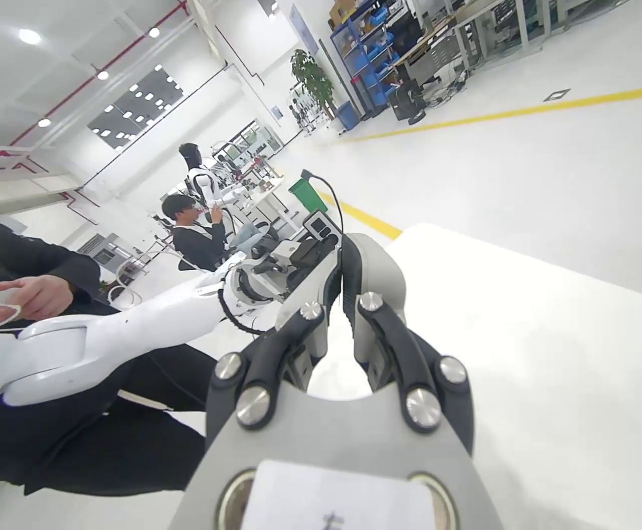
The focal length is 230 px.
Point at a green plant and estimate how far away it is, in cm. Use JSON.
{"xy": [306, 71], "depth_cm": 457.3}
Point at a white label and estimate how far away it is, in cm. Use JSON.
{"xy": [291, 496], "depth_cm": 4.4}
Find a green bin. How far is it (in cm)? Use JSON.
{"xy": [304, 192], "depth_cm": 263.5}
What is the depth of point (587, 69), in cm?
171.2
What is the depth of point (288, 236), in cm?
292.8
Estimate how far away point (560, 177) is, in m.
1.226
